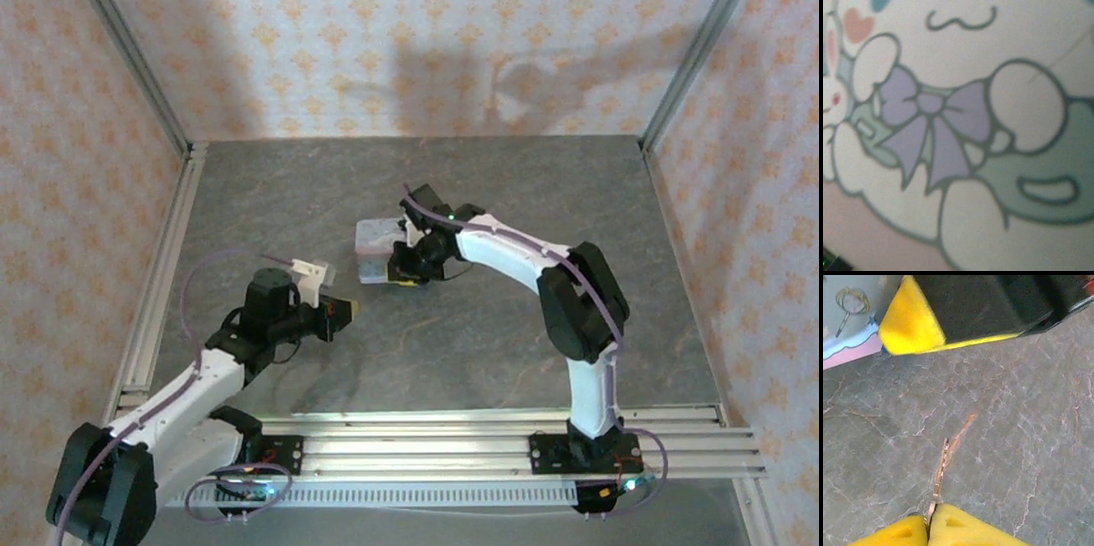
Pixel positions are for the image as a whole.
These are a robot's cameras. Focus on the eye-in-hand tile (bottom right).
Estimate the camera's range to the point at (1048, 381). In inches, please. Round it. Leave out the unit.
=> 15
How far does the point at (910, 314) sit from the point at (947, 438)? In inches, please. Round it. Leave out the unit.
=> 5
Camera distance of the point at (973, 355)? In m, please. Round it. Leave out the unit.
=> 0.32
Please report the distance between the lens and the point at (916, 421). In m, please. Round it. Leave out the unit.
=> 0.25
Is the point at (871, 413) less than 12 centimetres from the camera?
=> Nope.
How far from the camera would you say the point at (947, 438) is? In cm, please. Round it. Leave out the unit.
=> 26
